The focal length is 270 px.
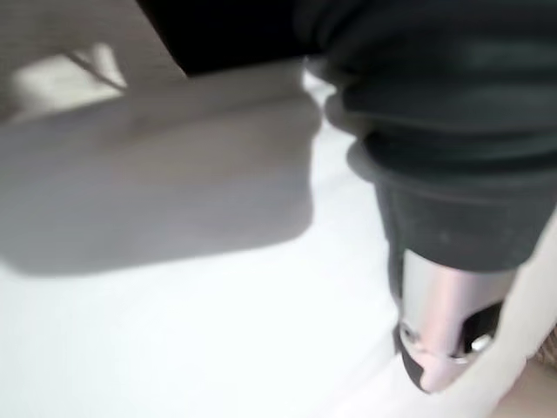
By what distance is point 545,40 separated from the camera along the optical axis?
3.99 inches

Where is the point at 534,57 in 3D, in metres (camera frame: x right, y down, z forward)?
(0.098, -0.066, 0.105)

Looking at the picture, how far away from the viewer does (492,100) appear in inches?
4.59

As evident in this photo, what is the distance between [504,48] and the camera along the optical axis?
10.6 centimetres

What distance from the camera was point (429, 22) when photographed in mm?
112

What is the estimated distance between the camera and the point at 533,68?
0.108 m

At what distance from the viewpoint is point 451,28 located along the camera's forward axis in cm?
10.9

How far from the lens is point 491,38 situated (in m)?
0.106

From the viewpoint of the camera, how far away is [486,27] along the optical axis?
0.105 metres

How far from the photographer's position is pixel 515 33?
0.103 m
